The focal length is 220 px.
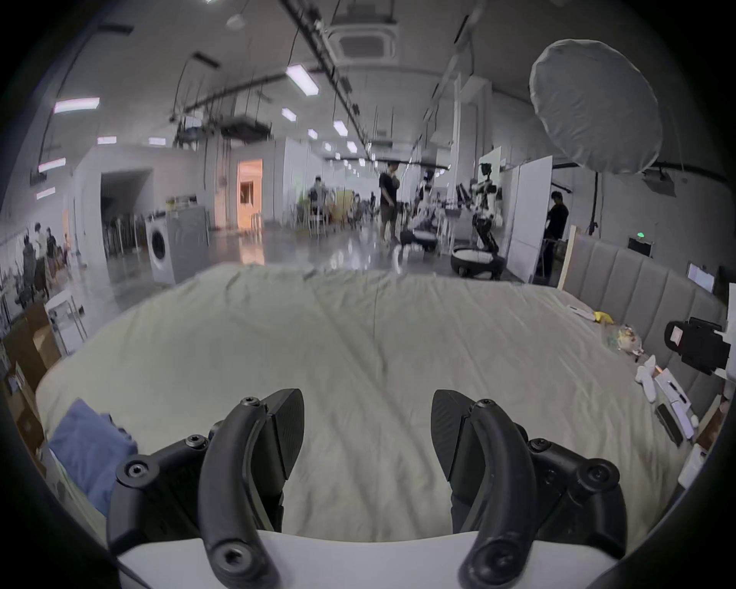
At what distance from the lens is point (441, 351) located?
17.91 inches

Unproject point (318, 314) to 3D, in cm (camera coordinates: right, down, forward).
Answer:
(-13.2, 5.2, 57.3)

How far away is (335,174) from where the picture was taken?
669.1 centimetres

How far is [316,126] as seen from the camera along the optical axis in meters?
5.825

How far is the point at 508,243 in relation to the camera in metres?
3.053

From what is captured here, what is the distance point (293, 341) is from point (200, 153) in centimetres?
820.0

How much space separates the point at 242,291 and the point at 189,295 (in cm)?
21.5

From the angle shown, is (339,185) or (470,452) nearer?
(470,452)

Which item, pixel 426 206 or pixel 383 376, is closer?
pixel 383 376

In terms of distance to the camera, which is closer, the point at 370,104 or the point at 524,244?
the point at 524,244

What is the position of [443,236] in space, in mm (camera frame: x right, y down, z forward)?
(1580, -1235, 4300)

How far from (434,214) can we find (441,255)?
0.863 m

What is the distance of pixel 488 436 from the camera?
2.36 inches

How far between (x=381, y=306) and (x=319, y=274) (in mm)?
353

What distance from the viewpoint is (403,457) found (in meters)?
0.233

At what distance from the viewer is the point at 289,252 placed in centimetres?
364.8

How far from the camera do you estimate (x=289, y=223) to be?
630.8 centimetres

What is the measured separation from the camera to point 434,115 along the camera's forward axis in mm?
5137

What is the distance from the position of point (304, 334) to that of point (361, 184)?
24.073 ft

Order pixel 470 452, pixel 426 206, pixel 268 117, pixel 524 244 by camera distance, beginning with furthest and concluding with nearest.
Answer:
pixel 268 117 → pixel 426 206 → pixel 524 244 → pixel 470 452

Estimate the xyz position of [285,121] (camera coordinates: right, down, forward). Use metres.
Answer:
(-2.769, -5.777, 5.417)

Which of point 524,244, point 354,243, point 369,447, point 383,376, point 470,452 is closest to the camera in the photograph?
point 470,452

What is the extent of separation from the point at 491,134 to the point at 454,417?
23.105ft
